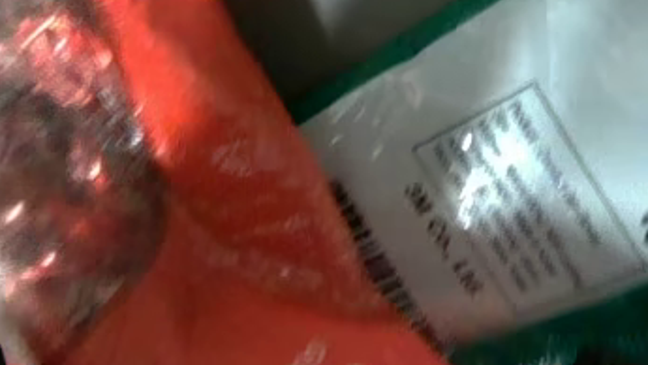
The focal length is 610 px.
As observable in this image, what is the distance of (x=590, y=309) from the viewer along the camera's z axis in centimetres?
10.4

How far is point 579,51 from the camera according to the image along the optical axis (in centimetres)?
9.5

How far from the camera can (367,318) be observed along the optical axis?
0.305 feet

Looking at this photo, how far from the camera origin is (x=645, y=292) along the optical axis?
10.0cm

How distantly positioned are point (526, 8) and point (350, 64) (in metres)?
0.031

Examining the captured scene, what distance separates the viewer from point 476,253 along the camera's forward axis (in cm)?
10.8

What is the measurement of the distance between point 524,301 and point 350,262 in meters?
0.032

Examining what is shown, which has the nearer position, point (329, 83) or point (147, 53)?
point (147, 53)

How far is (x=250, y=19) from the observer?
113 mm

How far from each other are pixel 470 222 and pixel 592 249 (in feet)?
0.063

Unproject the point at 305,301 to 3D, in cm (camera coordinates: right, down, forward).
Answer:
(-0.3, 1.8, 9.4)

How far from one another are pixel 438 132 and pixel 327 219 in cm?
2.5

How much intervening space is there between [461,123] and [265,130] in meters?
0.033

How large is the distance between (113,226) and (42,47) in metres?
0.031

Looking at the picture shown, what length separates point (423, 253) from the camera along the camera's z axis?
0.367 feet

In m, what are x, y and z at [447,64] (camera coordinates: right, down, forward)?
(0.020, -0.020, 0.103)

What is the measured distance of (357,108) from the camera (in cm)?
10.9

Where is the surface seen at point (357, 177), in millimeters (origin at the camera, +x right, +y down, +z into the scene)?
(6, -1, 113)

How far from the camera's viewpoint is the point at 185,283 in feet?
0.316
